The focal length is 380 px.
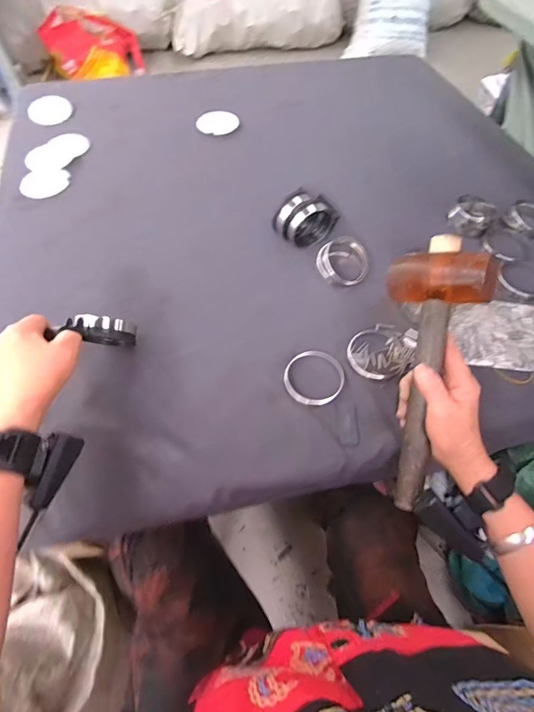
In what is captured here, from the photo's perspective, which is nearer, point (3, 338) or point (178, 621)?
point (3, 338)

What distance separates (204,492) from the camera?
1.320ft

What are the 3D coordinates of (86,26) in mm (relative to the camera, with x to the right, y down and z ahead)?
(-782, -1429, 1659)

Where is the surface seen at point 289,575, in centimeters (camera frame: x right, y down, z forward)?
(4.7, 45.0, 78.5)

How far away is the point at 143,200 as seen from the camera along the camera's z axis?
670 mm

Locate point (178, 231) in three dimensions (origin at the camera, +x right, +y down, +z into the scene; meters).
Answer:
(-0.149, -0.211, 0.646)

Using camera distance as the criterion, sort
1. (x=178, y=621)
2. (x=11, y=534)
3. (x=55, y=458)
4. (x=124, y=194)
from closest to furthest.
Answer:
(x=11, y=534)
(x=55, y=458)
(x=178, y=621)
(x=124, y=194)

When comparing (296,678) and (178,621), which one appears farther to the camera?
(178,621)

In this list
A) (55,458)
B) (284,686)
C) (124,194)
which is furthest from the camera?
(124,194)

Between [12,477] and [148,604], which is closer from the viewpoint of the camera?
[12,477]

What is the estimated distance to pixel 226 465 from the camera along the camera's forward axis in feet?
1.349

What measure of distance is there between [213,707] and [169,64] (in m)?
2.342

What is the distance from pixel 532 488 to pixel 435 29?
89.77 inches

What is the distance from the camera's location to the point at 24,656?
52.4 centimetres

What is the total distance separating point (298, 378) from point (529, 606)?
12.29 inches

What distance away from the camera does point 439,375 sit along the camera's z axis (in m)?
0.403

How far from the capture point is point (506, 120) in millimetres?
780

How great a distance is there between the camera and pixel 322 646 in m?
0.315

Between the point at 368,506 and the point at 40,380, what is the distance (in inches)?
15.26

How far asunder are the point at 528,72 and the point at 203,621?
3.497 feet

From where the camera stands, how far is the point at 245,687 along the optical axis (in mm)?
268

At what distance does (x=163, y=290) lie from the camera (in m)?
0.567

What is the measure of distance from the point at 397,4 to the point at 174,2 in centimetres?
100.8
